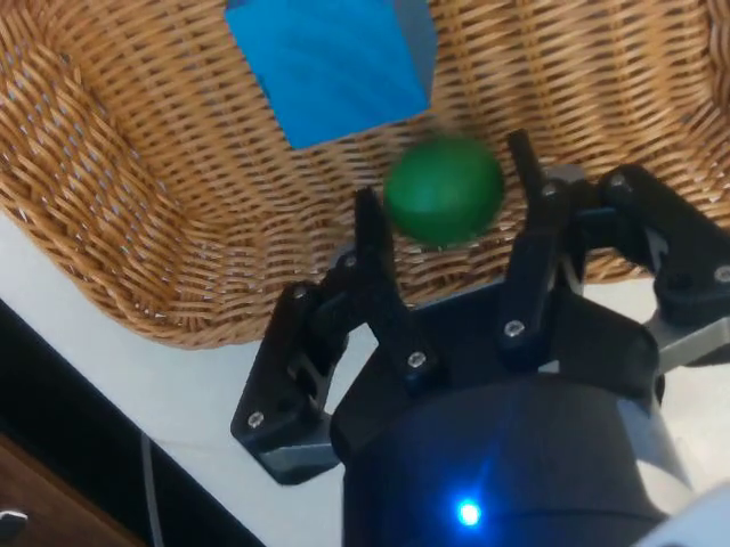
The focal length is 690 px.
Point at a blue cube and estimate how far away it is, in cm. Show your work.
Location: (332, 63)
Endpoints: (254, 74), (431, 74)
Size in pixels = 431 - 254 = 177 px
Physical size ≈ 5.6 cm
Depth = focal length · physical size / size in pixels = 690 · 5.6 / 177 = 21.8 cm
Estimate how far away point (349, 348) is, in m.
0.44
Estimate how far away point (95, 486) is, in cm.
75.6
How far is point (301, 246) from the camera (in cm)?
32.5
